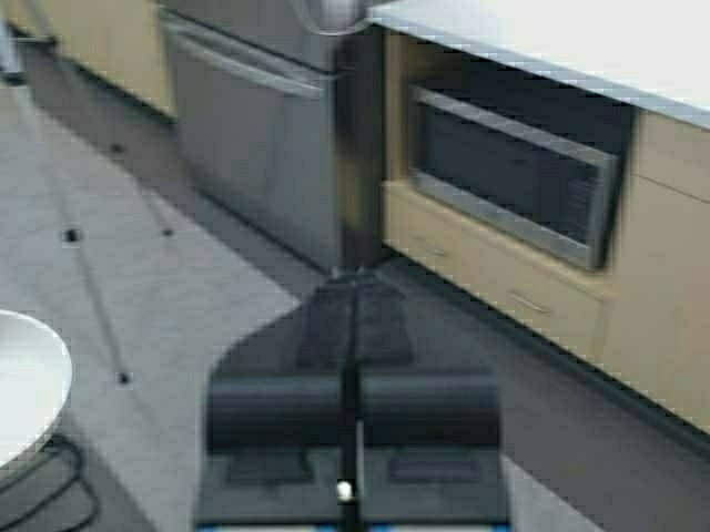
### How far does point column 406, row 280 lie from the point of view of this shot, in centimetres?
approximately 210.3 centimetres

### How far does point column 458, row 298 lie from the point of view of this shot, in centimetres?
approximately 203.2 centimetres

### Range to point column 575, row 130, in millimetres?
approximately 1566 millimetres

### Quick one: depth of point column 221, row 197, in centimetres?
approximately 246.7 centimetres

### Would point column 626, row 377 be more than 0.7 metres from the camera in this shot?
yes

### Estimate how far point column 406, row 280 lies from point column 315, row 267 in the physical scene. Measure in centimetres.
approximately 28.5 centimetres

